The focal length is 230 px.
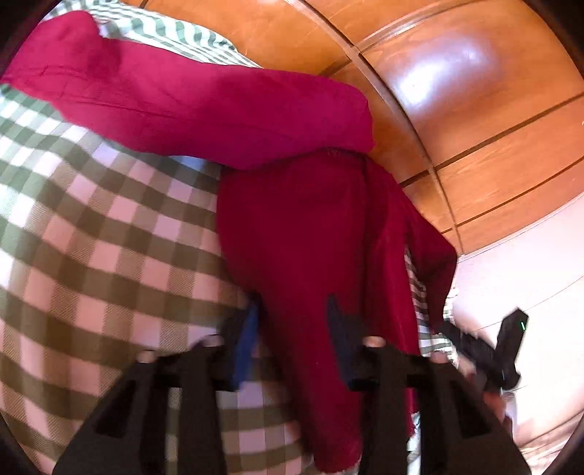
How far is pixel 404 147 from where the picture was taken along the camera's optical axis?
45.9 cm

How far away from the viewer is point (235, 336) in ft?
0.272

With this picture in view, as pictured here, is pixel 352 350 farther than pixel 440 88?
No

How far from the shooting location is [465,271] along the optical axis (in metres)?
0.933

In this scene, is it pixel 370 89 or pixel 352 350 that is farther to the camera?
pixel 370 89

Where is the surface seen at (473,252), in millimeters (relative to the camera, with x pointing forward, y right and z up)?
(905, 972, -40)

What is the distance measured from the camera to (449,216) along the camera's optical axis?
2.205 ft

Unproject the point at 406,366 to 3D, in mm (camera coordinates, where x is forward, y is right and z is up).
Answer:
(67, 43, -46)

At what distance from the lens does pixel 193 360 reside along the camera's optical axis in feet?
0.214

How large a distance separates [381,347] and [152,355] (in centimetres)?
8.9

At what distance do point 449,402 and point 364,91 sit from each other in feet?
1.559

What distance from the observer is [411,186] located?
568mm

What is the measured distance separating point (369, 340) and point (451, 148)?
0.591 metres

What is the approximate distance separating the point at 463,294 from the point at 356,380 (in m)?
1.237

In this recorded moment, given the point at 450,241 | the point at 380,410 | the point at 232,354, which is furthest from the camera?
the point at 450,241

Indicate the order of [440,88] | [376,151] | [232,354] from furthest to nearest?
[376,151], [440,88], [232,354]

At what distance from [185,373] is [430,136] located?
1.950 feet

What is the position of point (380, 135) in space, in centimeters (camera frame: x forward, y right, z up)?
(43.6, 20.0, 24.8)

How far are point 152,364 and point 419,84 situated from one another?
54.1 cm

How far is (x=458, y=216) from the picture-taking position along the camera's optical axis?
666mm

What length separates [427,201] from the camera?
0.616m

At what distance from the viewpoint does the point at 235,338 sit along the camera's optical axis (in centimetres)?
8.2

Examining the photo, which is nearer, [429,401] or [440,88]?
[429,401]
